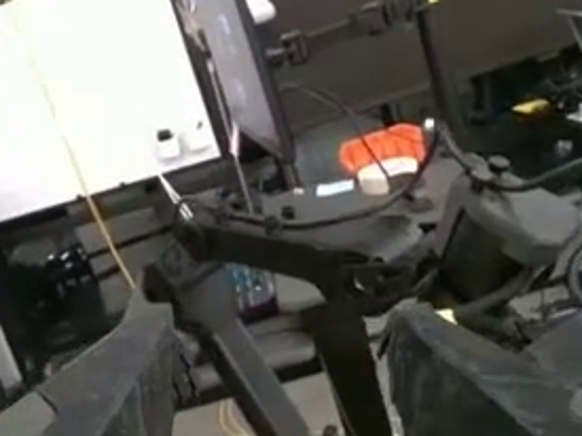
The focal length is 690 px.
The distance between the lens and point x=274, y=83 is 3.4 ft.
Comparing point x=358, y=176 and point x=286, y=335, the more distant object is point x=358, y=176.
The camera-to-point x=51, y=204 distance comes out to 9.7 ft.
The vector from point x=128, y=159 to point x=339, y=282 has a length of 8.2 ft.
